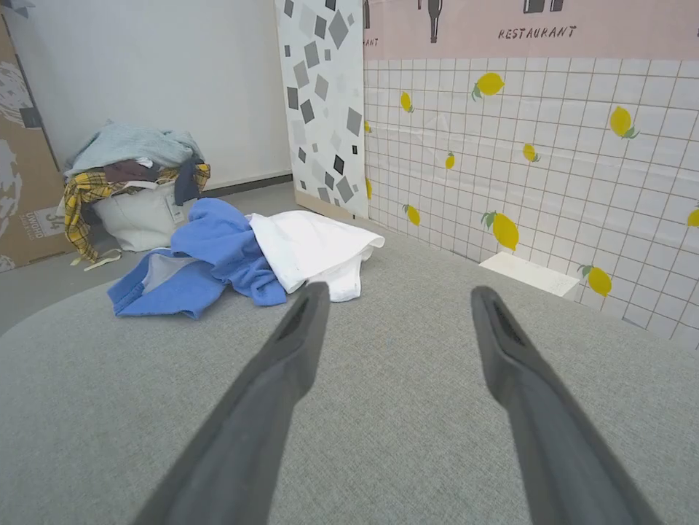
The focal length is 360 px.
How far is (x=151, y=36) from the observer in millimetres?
1514

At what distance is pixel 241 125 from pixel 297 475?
1.91 metres

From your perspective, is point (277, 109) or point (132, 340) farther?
point (277, 109)

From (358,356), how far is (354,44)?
3.725 feet

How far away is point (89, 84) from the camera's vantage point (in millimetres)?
1469

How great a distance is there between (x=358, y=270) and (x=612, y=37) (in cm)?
68.2

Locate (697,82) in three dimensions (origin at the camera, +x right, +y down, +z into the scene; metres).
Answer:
(0.601, -0.313, 0.541)

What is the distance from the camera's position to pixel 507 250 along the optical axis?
0.95m

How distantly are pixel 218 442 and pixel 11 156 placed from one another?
5.358 feet

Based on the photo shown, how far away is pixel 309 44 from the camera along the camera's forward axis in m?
1.30

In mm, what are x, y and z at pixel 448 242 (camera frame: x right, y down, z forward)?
(314, -63, 1103)

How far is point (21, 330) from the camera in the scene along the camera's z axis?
41.6 centimetres

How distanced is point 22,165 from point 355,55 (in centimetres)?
116.8

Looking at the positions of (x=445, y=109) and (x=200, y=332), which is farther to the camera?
(x=445, y=109)

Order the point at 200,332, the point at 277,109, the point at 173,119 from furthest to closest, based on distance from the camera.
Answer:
1. the point at 277,109
2. the point at 173,119
3. the point at 200,332

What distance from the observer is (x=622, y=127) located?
25.63 inches

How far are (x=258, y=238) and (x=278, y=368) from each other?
34.9 centimetres

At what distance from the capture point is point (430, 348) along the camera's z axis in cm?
31.2

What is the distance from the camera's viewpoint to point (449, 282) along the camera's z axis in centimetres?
41.7

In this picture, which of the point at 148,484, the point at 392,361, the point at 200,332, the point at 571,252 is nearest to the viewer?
the point at 148,484

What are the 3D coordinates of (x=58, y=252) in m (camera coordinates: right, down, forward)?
(-1.097, -0.037, 1.438)

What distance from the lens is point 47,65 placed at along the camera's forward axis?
4.508 ft

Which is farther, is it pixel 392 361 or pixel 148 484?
pixel 392 361
